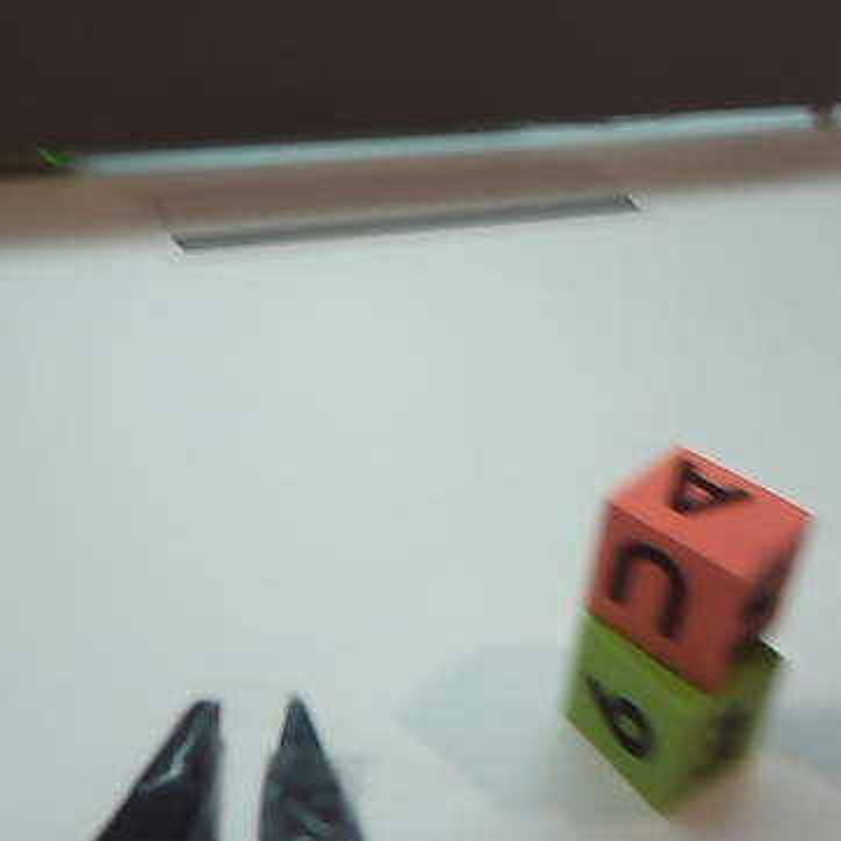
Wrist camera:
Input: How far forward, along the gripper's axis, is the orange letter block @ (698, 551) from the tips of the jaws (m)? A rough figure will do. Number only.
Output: 0.20
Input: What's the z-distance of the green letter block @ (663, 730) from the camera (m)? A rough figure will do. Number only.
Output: 0.36
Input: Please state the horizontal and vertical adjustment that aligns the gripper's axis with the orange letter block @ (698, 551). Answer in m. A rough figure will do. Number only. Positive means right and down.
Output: [0.12, 0.15]
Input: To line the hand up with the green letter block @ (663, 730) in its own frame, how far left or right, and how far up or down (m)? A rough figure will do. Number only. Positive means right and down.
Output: [0.11, 0.22]
